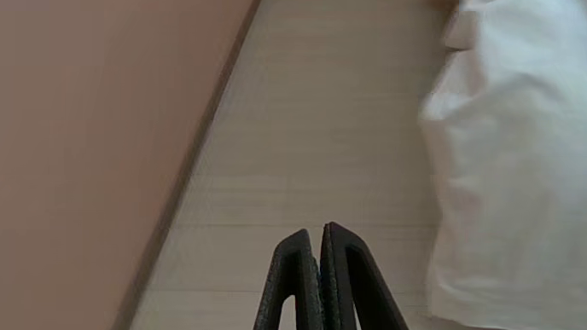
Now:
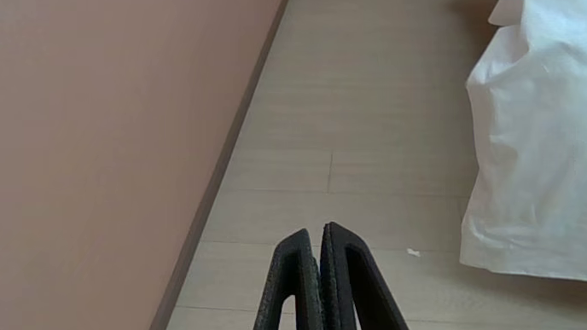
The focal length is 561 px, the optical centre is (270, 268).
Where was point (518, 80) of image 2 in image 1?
[477, 117]
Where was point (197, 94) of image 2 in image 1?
[133, 128]
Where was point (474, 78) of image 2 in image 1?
[428, 113]
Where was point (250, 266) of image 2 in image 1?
[199, 319]
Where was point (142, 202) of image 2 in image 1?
[55, 270]
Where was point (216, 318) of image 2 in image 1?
out of view
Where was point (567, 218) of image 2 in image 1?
[544, 271]
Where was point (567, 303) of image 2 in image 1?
out of view
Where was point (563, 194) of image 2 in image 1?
[537, 245]
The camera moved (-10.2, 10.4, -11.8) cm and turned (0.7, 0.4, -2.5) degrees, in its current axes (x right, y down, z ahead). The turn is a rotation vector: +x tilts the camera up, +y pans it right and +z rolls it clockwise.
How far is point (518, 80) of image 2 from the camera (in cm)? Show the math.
Same point in image 1: (477, 117)
Lens distortion: small
Without the rotation = (477, 117) rotated by (-0.7, -0.4, 2.5) degrees = (478, 134)
Parallax in y = 134 - 80 = 54 px
Pixels from centre = 134 - 268 = -134 px
Depth = (focal length * move down - pixels from centre * move ahead) / parallax = (561 * 10.4 - (-134) * (-11.8)) / 54 = (5834.4 - 1581.2) / 54 = 4253.2 / 54 = 78.8 cm
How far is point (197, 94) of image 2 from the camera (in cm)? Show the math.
Same point in image 1: (133, 128)
Lens distortion: small
Without the rotation = (133, 128) rotated by (-0.7, -0.4, 2.5) degrees = (135, 129)
Parallax in x = 135 - 197 = -62 px
Pixels from centre = 135 - 270 = -135 px
Depth = (focal length * move right - pixels from centre * move ahead) / parallax = (561 * (-10.2) - (-135) * (-11.8)) / (-62) = (-5722.2 - 1593) / (-62) = -7315.2 / (-62) = 118.0 cm
